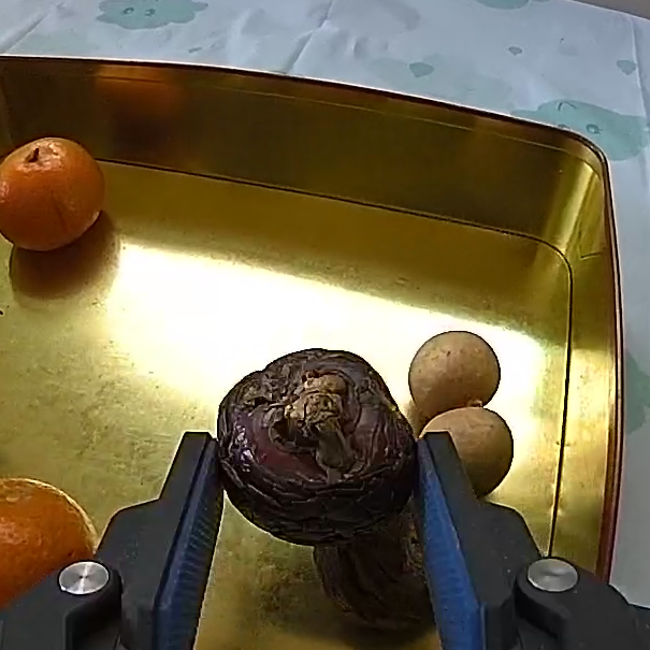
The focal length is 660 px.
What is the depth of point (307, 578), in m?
0.152
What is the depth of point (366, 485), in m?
0.107
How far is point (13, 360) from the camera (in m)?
0.195
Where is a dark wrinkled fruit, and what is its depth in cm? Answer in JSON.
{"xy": [316, 443], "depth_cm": 10.8}
